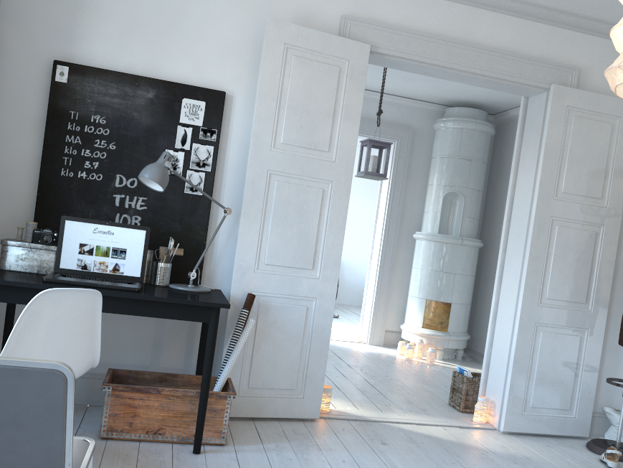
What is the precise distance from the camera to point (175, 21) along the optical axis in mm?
3749

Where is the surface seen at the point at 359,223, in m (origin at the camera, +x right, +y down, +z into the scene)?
(0.86, -0.18, 11.32)

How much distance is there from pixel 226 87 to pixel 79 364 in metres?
1.93

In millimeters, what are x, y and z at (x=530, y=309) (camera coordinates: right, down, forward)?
(1465, 505, 4203)

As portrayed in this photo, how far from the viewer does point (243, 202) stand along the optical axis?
368cm

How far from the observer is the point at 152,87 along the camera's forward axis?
12.1 ft

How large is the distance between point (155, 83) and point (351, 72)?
116cm

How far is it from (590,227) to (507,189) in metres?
2.79

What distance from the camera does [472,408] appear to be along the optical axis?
15.3 ft

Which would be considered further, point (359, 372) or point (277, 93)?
point (359, 372)

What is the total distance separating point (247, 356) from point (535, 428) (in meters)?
2.04

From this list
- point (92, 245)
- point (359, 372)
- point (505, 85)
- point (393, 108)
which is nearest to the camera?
point (92, 245)

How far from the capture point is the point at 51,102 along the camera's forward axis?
356 centimetres

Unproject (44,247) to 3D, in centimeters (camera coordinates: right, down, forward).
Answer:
(-136, 7, 328)

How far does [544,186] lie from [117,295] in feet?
9.19

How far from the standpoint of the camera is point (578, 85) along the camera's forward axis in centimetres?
433

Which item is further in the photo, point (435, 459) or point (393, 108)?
point (393, 108)

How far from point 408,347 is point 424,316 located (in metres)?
0.47

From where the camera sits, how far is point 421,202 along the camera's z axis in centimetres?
733

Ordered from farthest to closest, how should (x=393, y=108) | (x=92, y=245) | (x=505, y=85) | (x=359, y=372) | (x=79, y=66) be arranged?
(x=393, y=108) → (x=359, y=372) → (x=505, y=85) → (x=79, y=66) → (x=92, y=245)

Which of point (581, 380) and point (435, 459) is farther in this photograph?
point (581, 380)

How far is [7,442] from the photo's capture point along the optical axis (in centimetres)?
140

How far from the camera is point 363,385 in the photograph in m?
5.09
